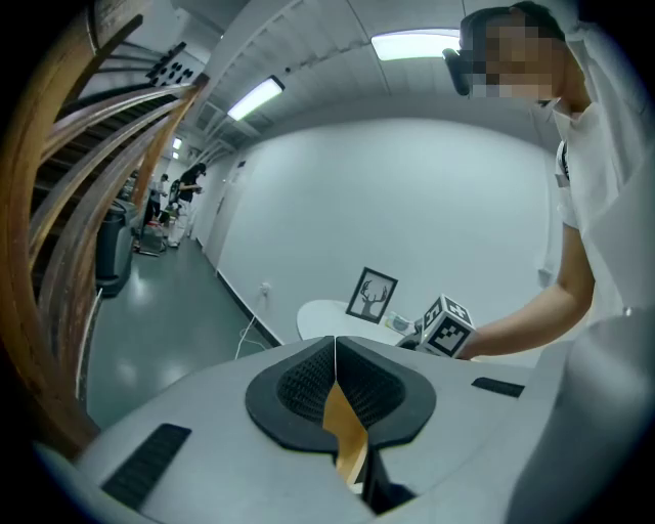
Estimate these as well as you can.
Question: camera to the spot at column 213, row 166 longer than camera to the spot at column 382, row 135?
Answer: yes

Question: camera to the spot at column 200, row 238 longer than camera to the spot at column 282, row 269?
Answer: yes

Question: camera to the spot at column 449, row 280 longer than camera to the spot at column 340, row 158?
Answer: no

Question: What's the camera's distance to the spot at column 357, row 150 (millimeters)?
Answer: around 1085 mm

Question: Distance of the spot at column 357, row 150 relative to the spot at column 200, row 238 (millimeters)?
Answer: around 3668 mm

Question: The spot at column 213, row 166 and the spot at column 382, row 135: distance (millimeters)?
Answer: around 5139 mm

